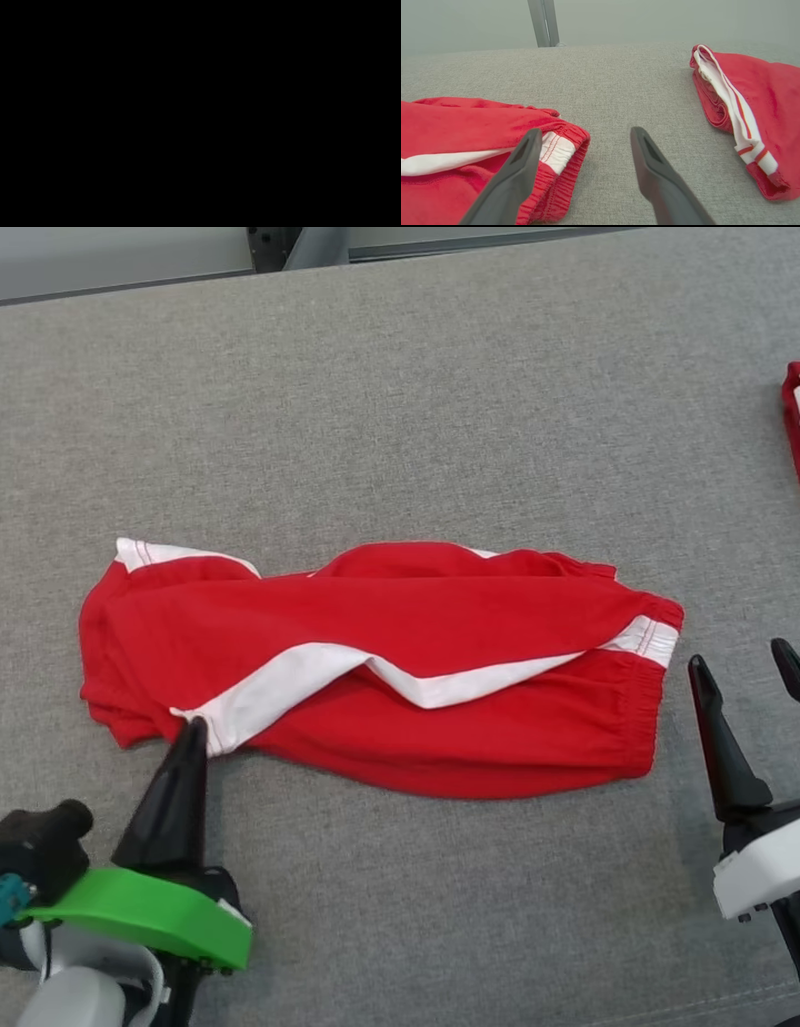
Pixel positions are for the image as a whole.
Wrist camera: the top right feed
In this image, which is closer: point (621, 97) or the metal post at (539, 0)?
=> point (621, 97)
What is the distance between the camera and point (716, 92)? (in mm)
=> 242
Estimate, in the real 3D scene, the distance from point (716, 92) to the metal post at (539, 0). (in mm)
=> 532
Quick one: depth of point (787, 78)? (in mm)
=> 243
Quick one: depth of point (659, 5)? (in mm)
=> 608
